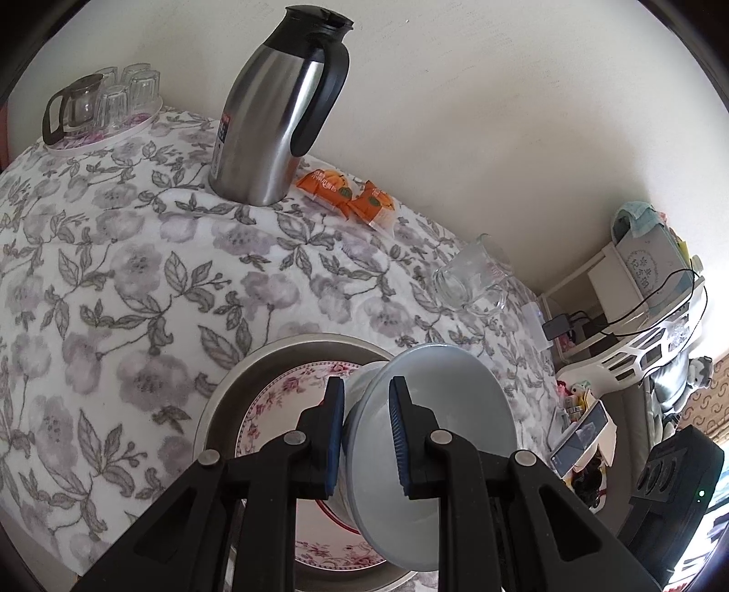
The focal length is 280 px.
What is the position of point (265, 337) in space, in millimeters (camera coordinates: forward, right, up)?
(270, -99, -25)

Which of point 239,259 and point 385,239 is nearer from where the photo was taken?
point 239,259

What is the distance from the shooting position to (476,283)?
389 mm

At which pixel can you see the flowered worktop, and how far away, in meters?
(137, 273), 0.222 meters

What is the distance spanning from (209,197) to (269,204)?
0.09 metres

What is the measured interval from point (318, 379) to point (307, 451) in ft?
0.53

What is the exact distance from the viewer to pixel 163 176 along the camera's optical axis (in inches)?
11.25

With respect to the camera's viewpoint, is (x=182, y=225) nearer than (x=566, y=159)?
Yes

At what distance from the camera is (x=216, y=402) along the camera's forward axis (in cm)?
16.9

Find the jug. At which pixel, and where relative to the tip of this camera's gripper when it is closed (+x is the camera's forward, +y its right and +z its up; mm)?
[278, 109], offset (107, -93, 259)

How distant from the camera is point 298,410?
0.23m

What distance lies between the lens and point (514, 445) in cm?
13.5

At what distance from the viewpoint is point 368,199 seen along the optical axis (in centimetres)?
40.6

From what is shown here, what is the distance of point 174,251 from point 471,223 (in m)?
0.59

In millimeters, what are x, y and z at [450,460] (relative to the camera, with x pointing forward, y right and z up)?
(68, 24, -41)

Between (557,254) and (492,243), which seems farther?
(557,254)

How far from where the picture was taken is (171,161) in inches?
11.92

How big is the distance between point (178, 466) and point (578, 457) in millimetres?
636

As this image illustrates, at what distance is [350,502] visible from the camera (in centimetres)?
8.5
